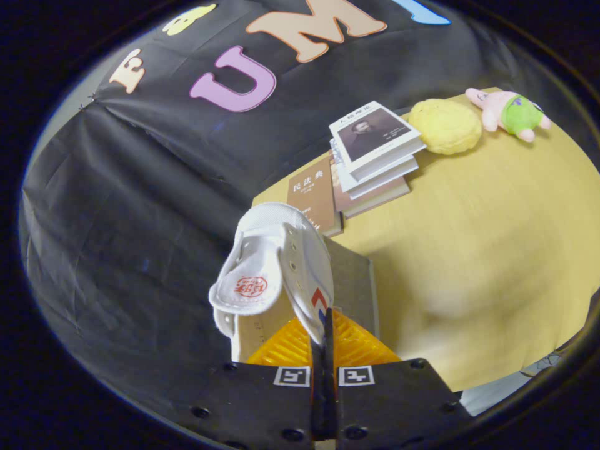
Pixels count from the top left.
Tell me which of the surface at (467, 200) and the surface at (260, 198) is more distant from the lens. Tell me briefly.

Looks like the surface at (260, 198).

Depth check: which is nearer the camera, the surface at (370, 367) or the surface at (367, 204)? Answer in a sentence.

The surface at (370, 367) is closer.

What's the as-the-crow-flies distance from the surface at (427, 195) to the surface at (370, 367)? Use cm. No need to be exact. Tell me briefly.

About 39 cm apart.

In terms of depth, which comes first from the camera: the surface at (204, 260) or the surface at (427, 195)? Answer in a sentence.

The surface at (427, 195) is closer to the camera.

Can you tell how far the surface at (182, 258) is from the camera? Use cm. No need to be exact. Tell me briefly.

Depth: 76 cm.

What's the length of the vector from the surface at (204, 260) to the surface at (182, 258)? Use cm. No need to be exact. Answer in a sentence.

My estimate is 10 cm.

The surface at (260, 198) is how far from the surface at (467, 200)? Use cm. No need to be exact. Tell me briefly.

Around 75 cm, point to point.

